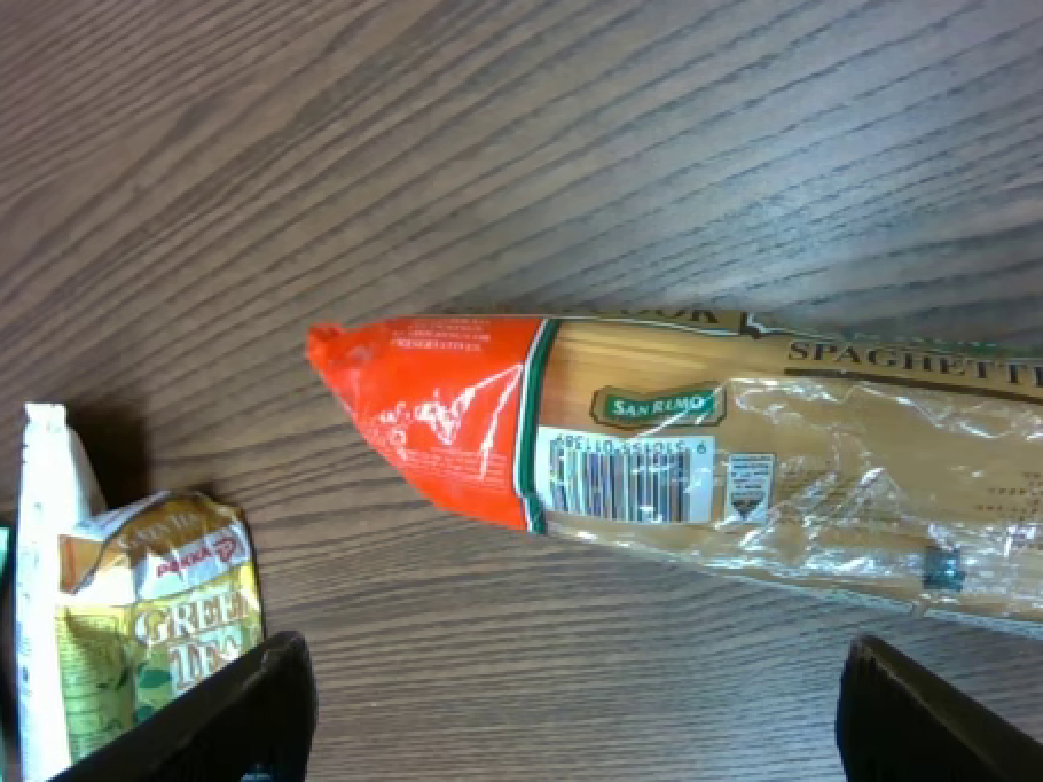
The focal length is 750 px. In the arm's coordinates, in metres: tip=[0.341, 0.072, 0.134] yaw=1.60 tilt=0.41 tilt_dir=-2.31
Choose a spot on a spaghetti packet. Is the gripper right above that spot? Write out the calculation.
Spaghetti packet: pixel (830, 501)
Where the gripper would land: (686, 493)
Gap right in the picture ≈ 0.033 m
Gap up in the picture ≈ 0.000 m
Picture right, in the arm's axes = (cos(yaw), sin(yaw)) = (cos(1.60), sin(1.60)) = (-0.029, 1.000)
Picture up, in the arm's axes = (-sin(yaw), cos(yaw)) = (-1.000, -0.029)
Move = gap right × picture right + gap up × picture up = 0.033 × (-0.029, 1.000) + 0.000 × (-1.000, -0.029) = (-0.001, 0.033) m
Goal = tip + move = (0.341, 0.072) + (-0.001, 0.033) = (0.340, 0.105) m
Distance to move = √((-0.001)² + 0.033²) = 0.033 m
Lined up (within 0.02 m)? 0.033 ≥ 0.02, so no
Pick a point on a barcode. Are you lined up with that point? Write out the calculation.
Barcode: pixel (629, 475)
Where the gripper would land: (686, 493)
Gap right in the picture ≈ -0.014 m
Gap up in the picture ≈ 0.003 m
Picture right, in the arm's axes = (cos(yaw), sin(yaw)) = (cos(1.60), sin(1.60)) = (-0.029, 1.000)
Picture up, in the arm's axes = (-sin(yaw), cos(yaw)) = (-1.000, -0.029)
Move = gap right × picture right + gap up × picture up = -0.014 × (-0.029, 1.000) + 0.003 × (-1.000, -0.029) = (-0.003, -0.014) m
Goal = tip + move = (0.341, 0.072) + (-0.003, -0.014) = (0.338, 0.058) m
Distance to move = √((-0.003)² + (-0.014)²) = 0.014 m
Lined up (within 0.02 m)? 0.014 < 0.02, so yes
